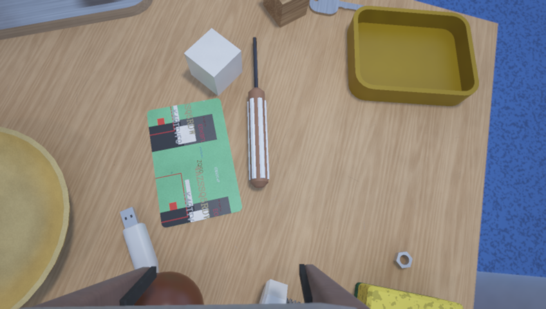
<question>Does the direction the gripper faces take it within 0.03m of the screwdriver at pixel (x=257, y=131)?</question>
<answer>No.</answer>
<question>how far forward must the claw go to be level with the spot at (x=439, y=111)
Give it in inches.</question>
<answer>About 4.6in, forward only.</answer>
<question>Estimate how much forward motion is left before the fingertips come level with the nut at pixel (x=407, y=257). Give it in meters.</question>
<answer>Close to 0.073m.</answer>
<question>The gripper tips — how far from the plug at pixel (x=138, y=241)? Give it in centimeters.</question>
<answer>The gap is 8.7cm.</answer>
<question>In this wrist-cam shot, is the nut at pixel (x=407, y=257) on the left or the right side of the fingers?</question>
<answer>Easy: right.</answer>
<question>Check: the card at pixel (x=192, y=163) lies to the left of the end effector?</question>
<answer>Yes.</answer>
